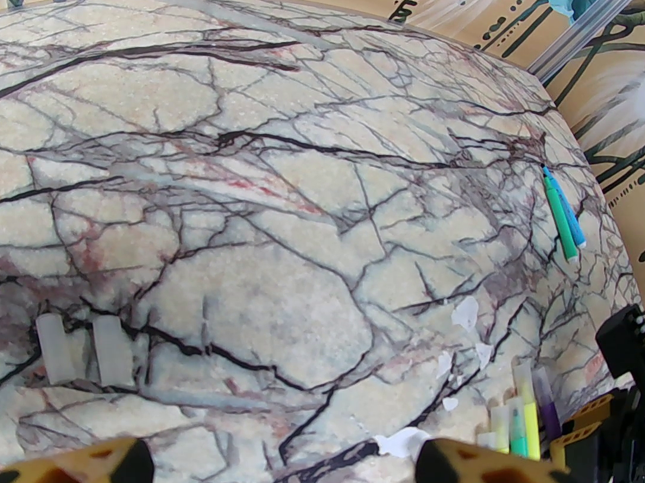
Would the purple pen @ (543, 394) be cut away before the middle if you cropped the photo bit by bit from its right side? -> yes
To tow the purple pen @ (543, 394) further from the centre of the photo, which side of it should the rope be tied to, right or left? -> right
